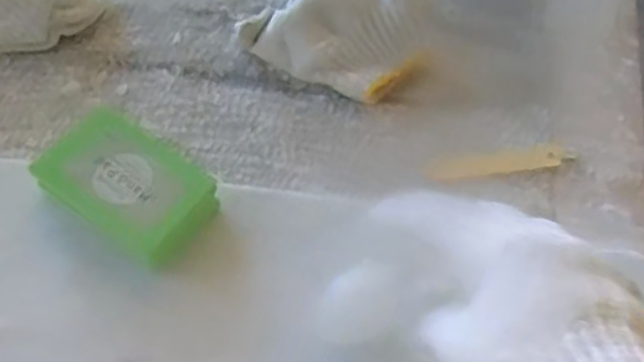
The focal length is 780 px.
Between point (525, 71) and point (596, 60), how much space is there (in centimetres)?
5.3

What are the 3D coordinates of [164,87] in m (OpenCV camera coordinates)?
(-0.106, -0.063, 0.527)

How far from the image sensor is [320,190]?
0.490m

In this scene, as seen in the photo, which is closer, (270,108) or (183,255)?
(183,255)

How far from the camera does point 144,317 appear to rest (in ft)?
1.436

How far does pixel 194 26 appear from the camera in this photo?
0.548m

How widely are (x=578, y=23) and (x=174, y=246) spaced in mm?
328

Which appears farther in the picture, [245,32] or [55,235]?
[245,32]

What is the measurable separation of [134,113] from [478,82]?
0.231 m

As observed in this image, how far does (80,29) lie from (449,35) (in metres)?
0.255

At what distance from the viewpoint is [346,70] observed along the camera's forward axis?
512mm

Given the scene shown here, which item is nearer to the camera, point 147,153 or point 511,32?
point 147,153

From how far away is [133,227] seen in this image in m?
0.435

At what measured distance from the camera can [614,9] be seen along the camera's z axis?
56.4 cm

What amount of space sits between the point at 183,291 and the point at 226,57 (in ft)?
0.572

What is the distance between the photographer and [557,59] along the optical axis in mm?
535

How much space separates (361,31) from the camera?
509 millimetres

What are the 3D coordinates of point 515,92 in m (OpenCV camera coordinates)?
(0.131, -0.060, 0.524)

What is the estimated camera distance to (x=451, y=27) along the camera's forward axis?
1.779ft

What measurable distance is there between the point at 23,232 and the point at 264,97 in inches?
6.85

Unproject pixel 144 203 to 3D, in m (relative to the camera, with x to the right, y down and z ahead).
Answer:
(-0.100, 0.013, 0.441)
